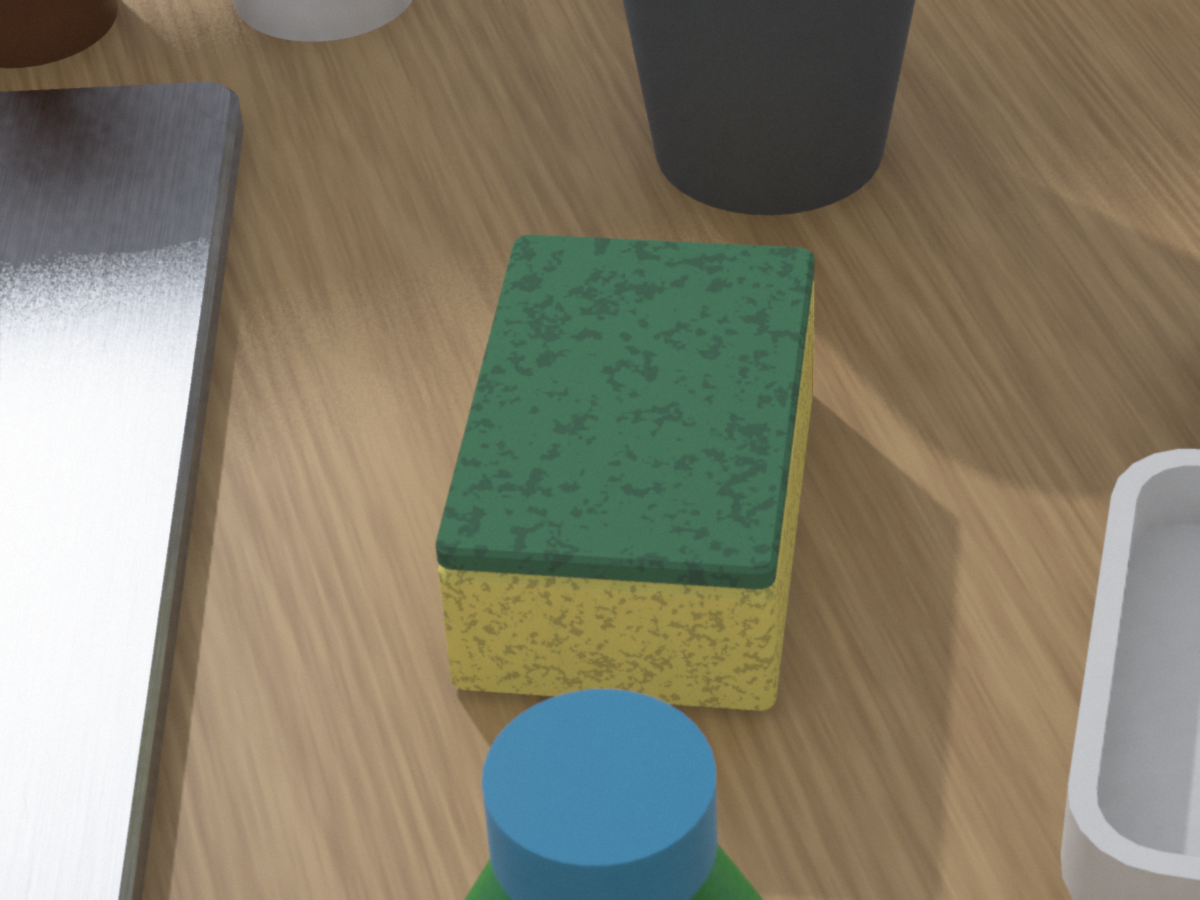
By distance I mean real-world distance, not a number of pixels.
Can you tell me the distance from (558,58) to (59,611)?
0.764 feet

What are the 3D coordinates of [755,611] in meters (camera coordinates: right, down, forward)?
(0.029, 0.031, 0.515)

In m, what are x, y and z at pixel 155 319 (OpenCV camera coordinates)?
(-0.101, -0.030, 0.617)

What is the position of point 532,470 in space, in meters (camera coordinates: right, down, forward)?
(-0.013, 0.004, 0.531)

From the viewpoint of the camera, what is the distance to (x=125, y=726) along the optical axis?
524mm

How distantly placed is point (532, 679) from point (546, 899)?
19.2cm

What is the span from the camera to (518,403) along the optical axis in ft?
1.79

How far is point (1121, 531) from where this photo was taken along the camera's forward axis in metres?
0.54

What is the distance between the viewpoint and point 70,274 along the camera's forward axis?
0.63m

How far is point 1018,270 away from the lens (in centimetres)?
63.6

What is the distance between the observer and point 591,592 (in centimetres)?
51.8

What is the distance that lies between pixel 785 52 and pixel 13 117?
0.653ft

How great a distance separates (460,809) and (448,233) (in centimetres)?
18.2

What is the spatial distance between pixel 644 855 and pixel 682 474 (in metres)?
0.20

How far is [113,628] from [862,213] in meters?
0.22

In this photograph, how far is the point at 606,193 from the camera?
666mm

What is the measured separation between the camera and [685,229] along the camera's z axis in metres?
0.65

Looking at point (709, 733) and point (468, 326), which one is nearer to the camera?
point (709, 733)

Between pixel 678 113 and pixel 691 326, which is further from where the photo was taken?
pixel 678 113

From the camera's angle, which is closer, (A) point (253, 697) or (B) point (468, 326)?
(A) point (253, 697)

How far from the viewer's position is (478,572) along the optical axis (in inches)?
20.49
